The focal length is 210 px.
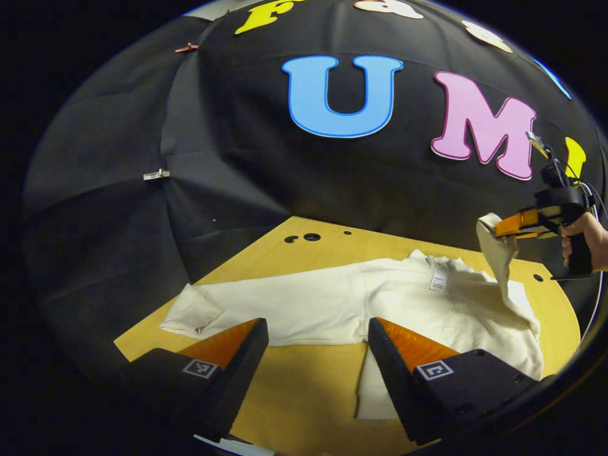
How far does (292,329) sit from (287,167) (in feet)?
1.738

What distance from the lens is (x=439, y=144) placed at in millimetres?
390

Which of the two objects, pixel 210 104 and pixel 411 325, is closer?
pixel 411 325

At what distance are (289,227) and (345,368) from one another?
1.841 ft

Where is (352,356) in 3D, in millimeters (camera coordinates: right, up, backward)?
(69, -223, -243)

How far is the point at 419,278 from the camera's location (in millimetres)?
421

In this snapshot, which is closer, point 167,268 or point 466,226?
point 466,226

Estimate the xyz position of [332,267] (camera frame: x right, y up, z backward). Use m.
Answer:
(0.068, -0.111, -0.485)

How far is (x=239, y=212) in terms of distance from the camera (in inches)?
29.75

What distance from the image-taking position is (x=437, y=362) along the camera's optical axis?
59mm

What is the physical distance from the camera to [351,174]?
0.561 metres

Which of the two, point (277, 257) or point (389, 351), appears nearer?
point (389, 351)

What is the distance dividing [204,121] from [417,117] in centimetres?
67.1

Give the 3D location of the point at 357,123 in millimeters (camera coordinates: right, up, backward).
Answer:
(132, 311, -448)

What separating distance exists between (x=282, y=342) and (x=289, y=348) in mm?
15

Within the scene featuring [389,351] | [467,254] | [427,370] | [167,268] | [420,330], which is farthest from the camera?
[167,268]

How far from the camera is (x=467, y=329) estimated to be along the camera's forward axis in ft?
0.820

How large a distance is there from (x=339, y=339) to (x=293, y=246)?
0.360 m

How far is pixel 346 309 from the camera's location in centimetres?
34.3

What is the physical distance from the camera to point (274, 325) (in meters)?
0.307

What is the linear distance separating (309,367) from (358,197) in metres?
0.531

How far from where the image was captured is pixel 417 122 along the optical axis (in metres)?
0.385

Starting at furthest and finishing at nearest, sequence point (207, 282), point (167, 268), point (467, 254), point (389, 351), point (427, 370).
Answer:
point (167, 268) > point (467, 254) > point (207, 282) > point (389, 351) > point (427, 370)
